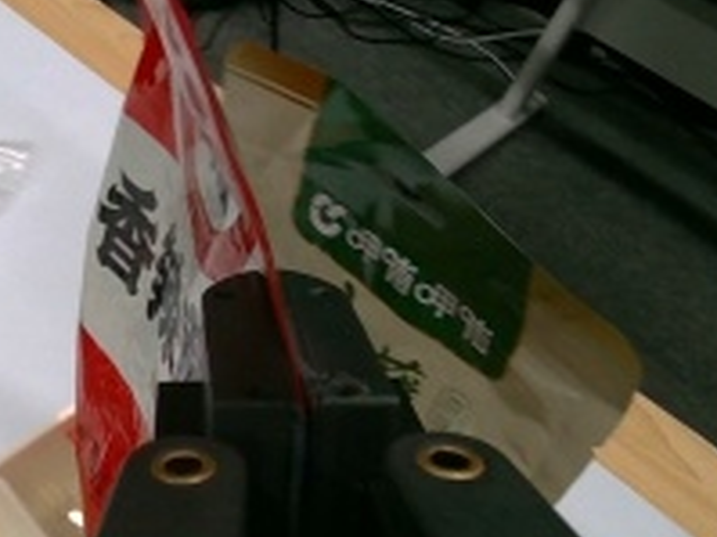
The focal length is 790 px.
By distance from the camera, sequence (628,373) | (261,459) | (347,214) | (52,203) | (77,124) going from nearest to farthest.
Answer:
(261,459) < (628,373) < (347,214) < (52,203) < (77,124)

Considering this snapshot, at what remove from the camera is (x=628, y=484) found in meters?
0.400

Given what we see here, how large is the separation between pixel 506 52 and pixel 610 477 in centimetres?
174.8

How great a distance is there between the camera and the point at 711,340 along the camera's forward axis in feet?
5.178

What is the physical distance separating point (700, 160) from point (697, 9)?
495mm

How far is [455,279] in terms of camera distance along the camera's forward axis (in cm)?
19.3

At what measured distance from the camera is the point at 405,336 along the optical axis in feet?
0.698

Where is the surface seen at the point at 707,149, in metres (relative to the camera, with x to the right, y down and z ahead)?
(0.791, -0.276, 2.019)

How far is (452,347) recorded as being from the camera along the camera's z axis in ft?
0.671

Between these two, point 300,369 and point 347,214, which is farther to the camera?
point 347,214

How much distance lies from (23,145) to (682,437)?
14.48 inches

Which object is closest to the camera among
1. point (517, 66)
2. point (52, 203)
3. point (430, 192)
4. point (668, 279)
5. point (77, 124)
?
point (430, 192)

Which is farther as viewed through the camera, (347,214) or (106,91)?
(106,91)

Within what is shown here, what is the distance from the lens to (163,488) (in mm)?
65

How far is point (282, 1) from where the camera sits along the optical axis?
1857 mm

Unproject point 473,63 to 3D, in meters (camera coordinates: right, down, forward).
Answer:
(0.258, -0.485, 1.946)

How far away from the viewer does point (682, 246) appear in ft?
5.680

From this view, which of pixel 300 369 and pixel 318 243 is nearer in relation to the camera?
pixel 300 369

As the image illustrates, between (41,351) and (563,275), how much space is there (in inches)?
52.88

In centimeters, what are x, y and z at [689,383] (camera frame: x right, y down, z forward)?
(55.7, 20.1, 148.6)

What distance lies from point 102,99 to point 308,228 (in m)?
0.250

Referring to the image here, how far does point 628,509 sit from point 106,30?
1.292 ft

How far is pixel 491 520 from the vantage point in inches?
2.59
